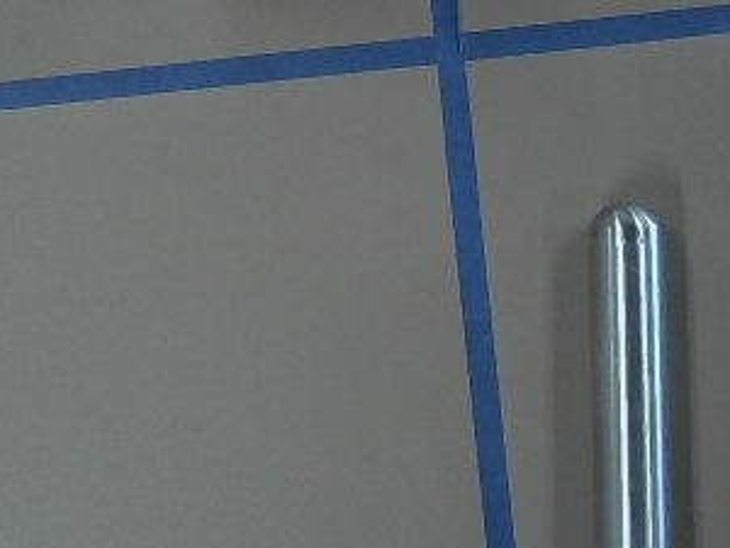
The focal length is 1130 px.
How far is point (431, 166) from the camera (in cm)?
39.3
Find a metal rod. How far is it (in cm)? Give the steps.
Location: (631, 351)
Opposite edges: (596, 482), (666, 481)
Span in pixels = √((666 − 596)² + (482 − 481)²) = 70 px
True span ≈ 2.3 cm
Distance from the camera = focal length × true span ÷ span in pixels = 1130 × 2.3 ÷ 70 = 37.1 cm
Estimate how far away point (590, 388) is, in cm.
38.9
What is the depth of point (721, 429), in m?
0.387
